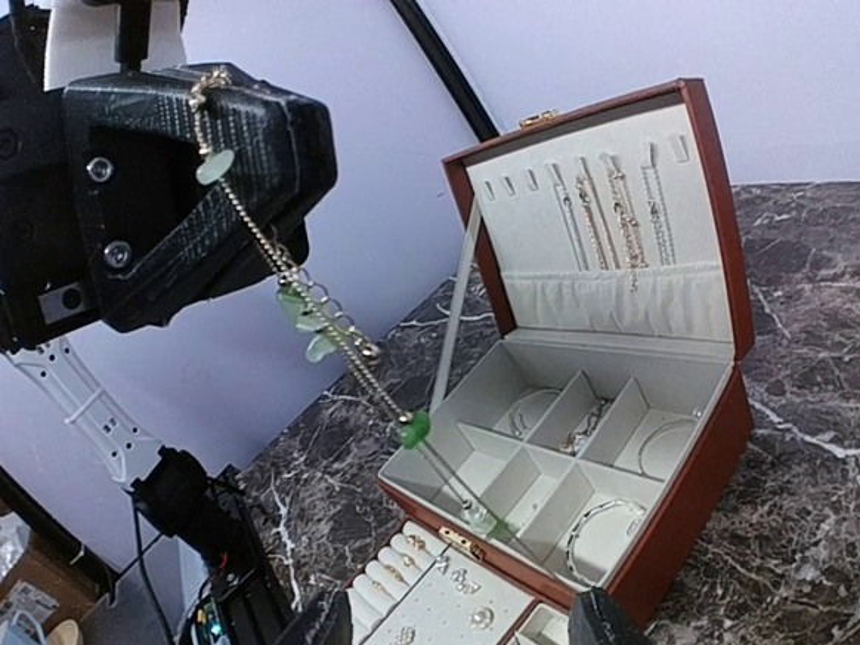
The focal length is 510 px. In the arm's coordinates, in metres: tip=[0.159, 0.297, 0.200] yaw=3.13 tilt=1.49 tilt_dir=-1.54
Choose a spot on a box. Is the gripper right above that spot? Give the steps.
Box: at (577, 466)
Going straight down, the gripper lands: below the image
Error right in the image ~ 0.001 m
Error up in the image ~ 0.192 m
Image right, in the arm's axes = (cos(yaw), sin(yaw)) = (cos(3.13), sin(3.13)) = (-1.000, 0.012)
Image up, in the arm's axes = (-sin(yaw), cos(yaw)) = (-0.012, -1.000)
Move = error right * image right + error up * image up = 0.001 * (-1.000, 0.012) + 0.192 * (-0.012, -1.000) = (-0.003, -0.192) m
New position = tip + move = (0.159, 0.297) + (-0.003, -0.192) = (0.156, 0.105) m
Distance to move = sqrt((-0.003)**2 + (-0.192)**2) = 0.192 m
Lined up (within 0.02 m)? 0.192 >= 0.02, so no
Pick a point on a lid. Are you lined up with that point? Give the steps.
Lid: at (609, 235)
Going straight down, the gripper lands: below the image
Error right in the image ~ 0.088 m
Error up in the image ~ 0.282 m
Image right, in the arm's axes = (cos(yaw), sin(yaw)) = (cos(3.13), sin(3.13)) = (-1.000, 0.012)
Image up, in the arm's axes = (-sin(yaw), cos(yaw)) = (-0.012, -1.000)
Move = error right * image right + error up * image up = 0.088 * (-1.000, 0.012) + 0.282 * (-0.012, -1.000) = (-0.091, -0.281) m
New position = tip + move = (0.159, 0.297) + (-0.091, -0.281) = (0.068, 0.016) m
Distance to move = sqrt((-0.091)**2 + (-0.281)**2) = 0.295 m
Lined up (within 0.02 m)? 0.295 >= 0.02, so no
